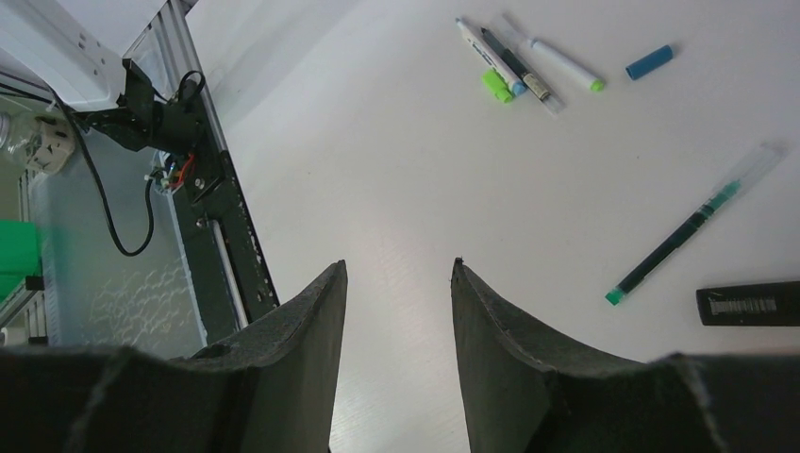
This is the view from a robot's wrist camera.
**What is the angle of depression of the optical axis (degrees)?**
59

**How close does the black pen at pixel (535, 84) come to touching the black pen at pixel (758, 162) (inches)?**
5.0

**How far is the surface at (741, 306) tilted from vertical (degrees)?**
83

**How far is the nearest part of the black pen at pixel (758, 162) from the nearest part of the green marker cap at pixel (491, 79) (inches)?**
6.6

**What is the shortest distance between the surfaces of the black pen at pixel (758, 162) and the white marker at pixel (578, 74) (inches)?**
4.4

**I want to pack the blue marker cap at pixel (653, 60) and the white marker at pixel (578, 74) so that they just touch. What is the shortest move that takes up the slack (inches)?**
0.7

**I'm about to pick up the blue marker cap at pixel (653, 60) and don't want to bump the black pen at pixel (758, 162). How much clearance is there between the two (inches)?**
3.5

